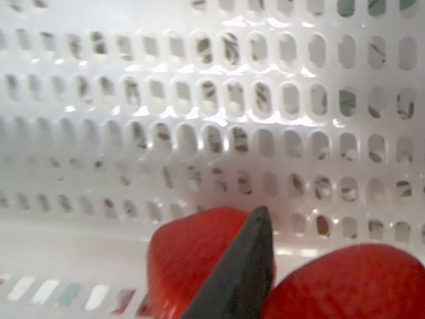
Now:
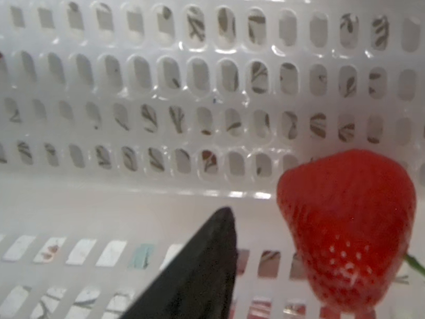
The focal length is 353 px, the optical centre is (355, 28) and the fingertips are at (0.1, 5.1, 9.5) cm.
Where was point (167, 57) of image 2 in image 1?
[63, 118]
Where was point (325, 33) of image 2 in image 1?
[190, 97]
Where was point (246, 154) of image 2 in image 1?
[138, 202]
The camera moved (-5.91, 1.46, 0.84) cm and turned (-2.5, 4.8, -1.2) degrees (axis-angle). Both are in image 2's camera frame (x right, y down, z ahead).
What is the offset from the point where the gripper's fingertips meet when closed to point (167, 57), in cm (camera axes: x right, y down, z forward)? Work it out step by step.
Match in image 1: (63, 118)
Lens distortion: small
With the camera's turn undone = (63, 118) rotated by (2.5, -4.8, 1.2) degrees = (11, 101)
Shift in x = 11 - 167 = -156 px
Pixels from centre = 11 - 355 = -344 px
Depth = (focal length · move right - pixels from centre · move ahead) / shift = (353 · (-5.91) - (-344) · 0.84) / (-156) = (-2086.23 - (-288.96)) / (-156) = -1797.27 / (-156) = 11.5 cm
Right of the camera = (x - centre x) · depth / focal length = (167 - 355) · 11.5 / 353 = -6.1 cm
Down from the camera = (y - centre y) · depth / focal length = (57 - 28) · 11.5 / 353 = 0.9 cm
From the fingertips = (right, down, depth) - fingertips = (-6.1, 0.9, 11.5) - (0.1, 5.1, 9.5) = (-6.2, -4.2, 2.0) cm
Between the fingers? no
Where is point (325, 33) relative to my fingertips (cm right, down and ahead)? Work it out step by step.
Match in image 1: (190, 97)
Lens distortion: small
With the camera's turn undone = (190, 97) rotated by (2.5, -4.8, 1.2) degrees = (153, 80)
Shift in x = 153 - 325 = -172 px
Pixels from centre = 153 - 355 = -202 px
Depth = (focal length · move right - pixels from centre · move ahead) / shift = (353 · (-5.91) - (-202) · 0.84) / (-172) = (-2086.23 - (-169.68)) / (-172) = -1916.55 / (-172) = 11.1 cm
Right of the camera = (x - centre x) · depth / focal length = (325 - 355) · 11.1 / 353 = -0.9 cm
Down from the camera = (y - centre y) · depth / focal length = (33 - 28) · 11.1 / 353 = 0.2 cm
From the fingertips = (right, down, depth) - fingertips = (-0.9, 0.2, 11.1) - (0.1, 5.1, 9.5) = (-1.0, -4.9, 1.6) cm
Between the fingers? no
